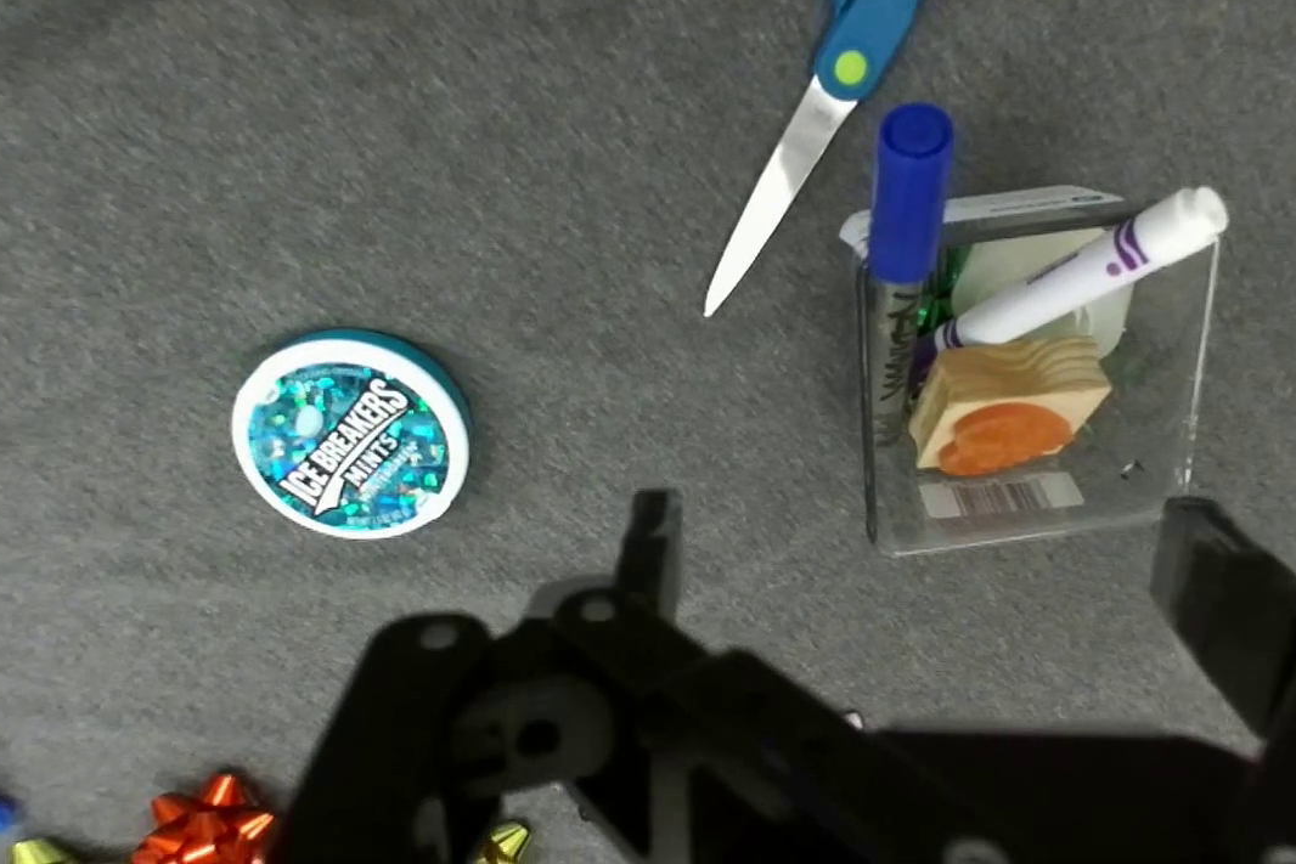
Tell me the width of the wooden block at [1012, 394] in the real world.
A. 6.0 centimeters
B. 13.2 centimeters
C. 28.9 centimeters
A
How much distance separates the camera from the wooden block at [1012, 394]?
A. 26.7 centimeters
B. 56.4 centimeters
A
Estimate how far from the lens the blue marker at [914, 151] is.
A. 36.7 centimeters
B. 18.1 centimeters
B
